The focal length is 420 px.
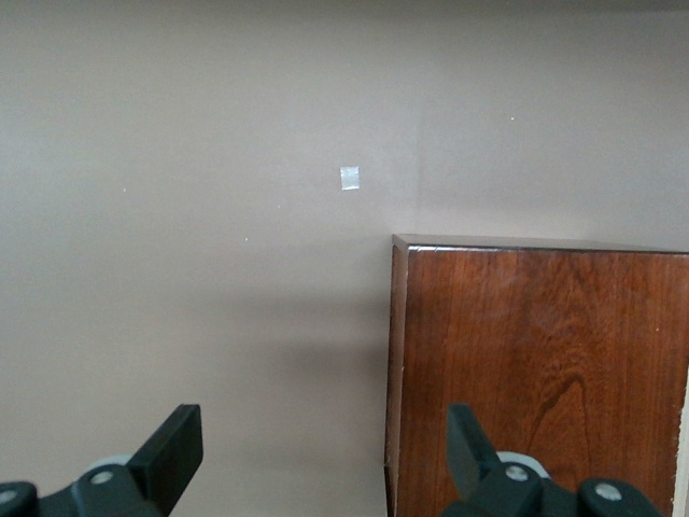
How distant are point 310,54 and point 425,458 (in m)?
0.501

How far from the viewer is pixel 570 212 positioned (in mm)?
563

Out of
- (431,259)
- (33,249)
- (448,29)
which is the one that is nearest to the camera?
(431,259)

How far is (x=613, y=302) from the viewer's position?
14.35 inches

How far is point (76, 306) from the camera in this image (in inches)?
23.58

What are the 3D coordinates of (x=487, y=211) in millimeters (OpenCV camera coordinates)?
(189, -70, 566)

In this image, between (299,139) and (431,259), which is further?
(299,139)

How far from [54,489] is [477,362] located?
0.667 metres

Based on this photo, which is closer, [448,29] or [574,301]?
[574,301]

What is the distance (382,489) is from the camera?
2.007 feet

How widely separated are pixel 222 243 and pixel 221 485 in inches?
14.23

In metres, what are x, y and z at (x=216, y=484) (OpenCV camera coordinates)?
(-0.196, 0.331, 0.620)

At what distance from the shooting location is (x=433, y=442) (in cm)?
38.2

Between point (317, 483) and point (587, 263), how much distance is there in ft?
1.590

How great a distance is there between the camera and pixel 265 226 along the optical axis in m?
0.577

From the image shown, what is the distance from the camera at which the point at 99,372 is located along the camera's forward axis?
0.608 meters

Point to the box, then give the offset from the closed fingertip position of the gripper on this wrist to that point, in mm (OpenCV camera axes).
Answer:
(538, 366), offset (182, 31, 208)

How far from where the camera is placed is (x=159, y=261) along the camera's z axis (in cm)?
58.7
